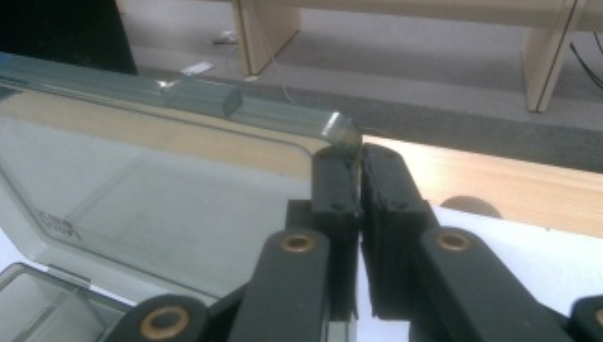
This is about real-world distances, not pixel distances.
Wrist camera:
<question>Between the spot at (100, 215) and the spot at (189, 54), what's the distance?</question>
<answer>about 2.04 meters</answer>
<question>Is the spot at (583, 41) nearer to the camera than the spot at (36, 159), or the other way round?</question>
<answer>the spot at (36, 159)</answer>
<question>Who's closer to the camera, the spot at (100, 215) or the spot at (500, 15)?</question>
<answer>the spot at (100, 215)</answer>
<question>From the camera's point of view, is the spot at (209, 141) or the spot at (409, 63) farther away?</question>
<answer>the spot at (409, 63)</answer>
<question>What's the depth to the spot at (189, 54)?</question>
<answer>about 2.08 meters</answer>
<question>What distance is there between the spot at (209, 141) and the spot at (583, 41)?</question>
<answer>about 2.25 meters</answer>
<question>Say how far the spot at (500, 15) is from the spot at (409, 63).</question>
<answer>about 0.55 meters</answer>
